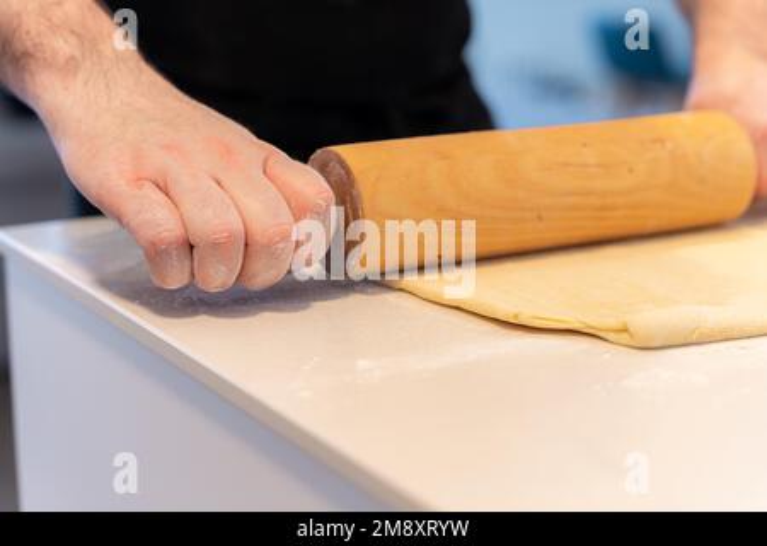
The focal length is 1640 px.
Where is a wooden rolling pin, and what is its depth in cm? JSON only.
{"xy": [553, 180], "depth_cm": 93.2}
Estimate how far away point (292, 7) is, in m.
1.16
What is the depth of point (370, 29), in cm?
119.4
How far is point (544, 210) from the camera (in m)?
0.93
